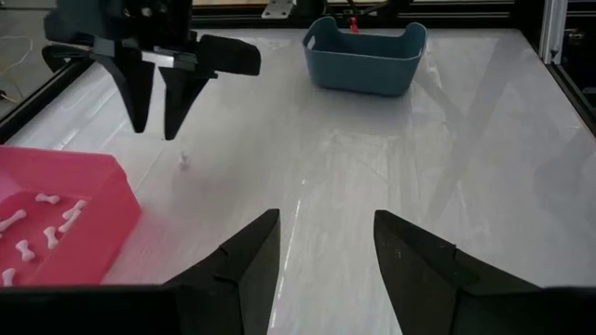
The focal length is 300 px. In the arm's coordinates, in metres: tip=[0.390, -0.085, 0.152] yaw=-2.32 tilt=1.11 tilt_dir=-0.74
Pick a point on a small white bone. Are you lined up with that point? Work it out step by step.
Small white bone: pixel (28, 255)
Going straight down, the gripper lands: below the image
Gap right in the image ≈ -0.266 m
Gap up in the image ≈ 0.070 m
Image right, in the arm's axes = (cos(yaw), sin(yaw)) = (cos(-2.32), sin(-2.32)) = (-0.681, -0.732)
Image up, in the arm's axes = (-sin(yaw), cos(yaw)) = (0.732, -0.681)
Move = gap right × image right + gap up × image up = -0.266 × (-0.681, -0.732) + 0.070 × (0.732, -0.681) = (0.232, 0.147) m
Goal = tip + move = (0.390, -0.085) + (0.232, 0.147) = (0.622, 0.062) m
Length of the move = √(0.232² + 0.147²) = 0.275 m
Lined up (within 0.02 m)? 0.275 ≥ 0.02, so no
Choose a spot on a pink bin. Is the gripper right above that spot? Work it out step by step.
Pink bin: pixel (77, 176)
Going straight down, the gripper lands: below the image
Gap right in the image ≈ -0.234 m
Gap up in the image ≈ 0.137 m
Image right, in the arm's axes = (cos(yaw), sin(yaw)) = (cos(-2.32), sin(-2.32)) = (-0.681, -0.732)
Image up, in the arm's axes = (-sin(yaw), cos(yaw)) = (0.732, -0.681)
Move = gap right × image right + gap up × image up = -0.234 × (-0.681, -0.732) + 0.137 × (0.732, -0.681) = (0.260, 0.078) m
Goal = tip + move = (0.390, -0.085) + (0.260, 0.078) = (0.650, -0.007) m
Length of the move = √(0.260² + 0.078²) = 0.271 m
Lined up (within 0.02 m)? 0.271 ≥ 0.02, so no
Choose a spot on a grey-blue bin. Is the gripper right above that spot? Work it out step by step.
Grey-blue bin: pixel (365, 63)
Going straight down, the gripper lands: below the image
Gap right in the image ≈ 0.066 m
Gap up in the image ≈ 0.284 m
Image right, in the arm's axes = (cos(yaw), sin(yaw)) = (cos(-2.32), sin(-2.32)) = (-0.681, -0.732)
Image up, in the arm's axes = (-sin(yaw), cos(yaw)) = (0.732, -0.681)
Move = gap right × image right + gap up × image up = 0.066 × (-0.681, -0.732) + 0.284 × (0.732, -0.681) = (0.163, -0.242) m
Goal = tip + move = (0.390, -0.085) + (0.163, -0.242) = (0.553, -0.327) m
Length of the move = √(0.163² + (-0.242)²) = 0.292 m
Lined up (within 0.02 m)? 0.292 ≥ 0.02, so no
